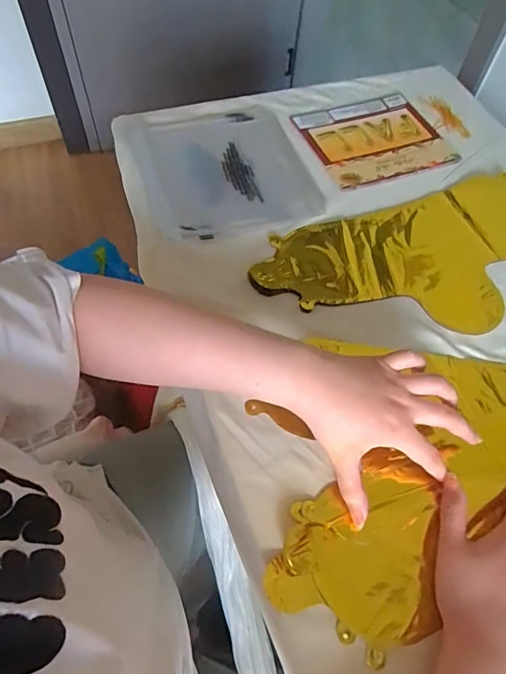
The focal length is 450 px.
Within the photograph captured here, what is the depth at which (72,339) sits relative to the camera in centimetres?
36.1

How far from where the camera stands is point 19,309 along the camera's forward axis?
0.318 meters

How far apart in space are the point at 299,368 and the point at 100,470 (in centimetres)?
35.3

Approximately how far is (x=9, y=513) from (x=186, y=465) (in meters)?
0.409

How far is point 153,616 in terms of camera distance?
37.5 centimetres

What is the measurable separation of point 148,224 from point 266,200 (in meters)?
0.150

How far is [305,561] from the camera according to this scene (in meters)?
0.362

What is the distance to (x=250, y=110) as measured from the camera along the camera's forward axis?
66.8 cm

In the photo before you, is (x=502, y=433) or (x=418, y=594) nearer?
(x=418, y=594)

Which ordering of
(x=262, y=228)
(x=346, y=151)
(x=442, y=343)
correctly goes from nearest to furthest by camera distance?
(x=442, y=343)
(x=262, y=228)
(x=346, y=151)

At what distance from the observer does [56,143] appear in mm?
1736

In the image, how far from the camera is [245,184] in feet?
1.926

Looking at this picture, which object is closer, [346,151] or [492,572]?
[492,572]

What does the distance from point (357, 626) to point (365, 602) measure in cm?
1.8

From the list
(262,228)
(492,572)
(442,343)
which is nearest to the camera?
(492,572)

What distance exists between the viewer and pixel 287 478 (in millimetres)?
399

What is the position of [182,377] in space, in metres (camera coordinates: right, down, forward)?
(-0.059, 0.033, 0.378)

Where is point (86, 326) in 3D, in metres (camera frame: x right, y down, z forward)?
(-0.136, -0.009, 0.372)

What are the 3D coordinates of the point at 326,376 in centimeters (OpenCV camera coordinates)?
(5.9, 3.1, 36.3)

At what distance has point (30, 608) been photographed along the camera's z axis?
0.726 ft

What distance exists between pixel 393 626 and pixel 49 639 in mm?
249

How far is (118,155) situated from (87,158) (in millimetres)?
1302

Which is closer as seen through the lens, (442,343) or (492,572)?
(492,572)
